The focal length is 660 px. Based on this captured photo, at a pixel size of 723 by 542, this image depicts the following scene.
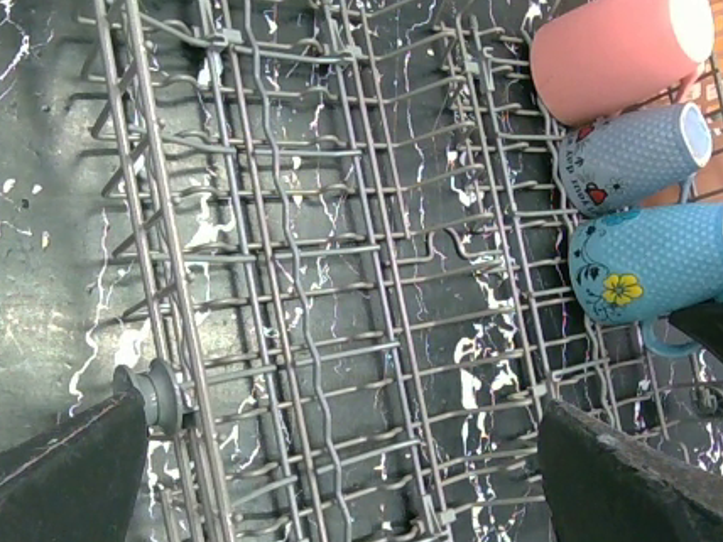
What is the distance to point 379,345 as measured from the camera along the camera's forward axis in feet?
1.29

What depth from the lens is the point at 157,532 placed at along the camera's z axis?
301 millimetres

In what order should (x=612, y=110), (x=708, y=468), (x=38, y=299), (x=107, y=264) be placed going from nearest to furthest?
(x=38, y=299) < (x=107, y=264) < (x=612, y=110) < (x=708, y=468)

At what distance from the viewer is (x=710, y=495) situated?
8.5cm

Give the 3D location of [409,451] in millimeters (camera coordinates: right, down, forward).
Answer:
(29, 109, 392)

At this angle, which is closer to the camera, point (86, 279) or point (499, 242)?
point (86, 279)

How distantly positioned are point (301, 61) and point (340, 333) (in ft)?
0.54

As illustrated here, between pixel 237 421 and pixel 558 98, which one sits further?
pixel 558 98

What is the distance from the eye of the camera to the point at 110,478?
0.12 meters

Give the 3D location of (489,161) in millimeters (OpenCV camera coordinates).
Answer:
(87, -74, 460)

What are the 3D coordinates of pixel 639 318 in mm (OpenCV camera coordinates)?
(198, 34, 473)

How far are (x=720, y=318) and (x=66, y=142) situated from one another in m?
0.41

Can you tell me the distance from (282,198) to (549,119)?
9.65 inches

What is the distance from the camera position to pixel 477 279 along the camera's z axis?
1.484 ft

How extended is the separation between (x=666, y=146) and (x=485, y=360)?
0.19 m

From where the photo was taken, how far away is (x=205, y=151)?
0.36 meters

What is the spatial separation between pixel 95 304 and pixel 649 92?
390mm

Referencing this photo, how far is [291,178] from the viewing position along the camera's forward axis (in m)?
0.39

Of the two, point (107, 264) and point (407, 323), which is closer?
point (107, 264)

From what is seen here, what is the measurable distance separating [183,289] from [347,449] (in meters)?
0.17

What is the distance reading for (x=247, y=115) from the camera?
1.213 ft

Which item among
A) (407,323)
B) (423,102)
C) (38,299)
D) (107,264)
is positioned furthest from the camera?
(423,102)

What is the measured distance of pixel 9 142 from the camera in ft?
0.99
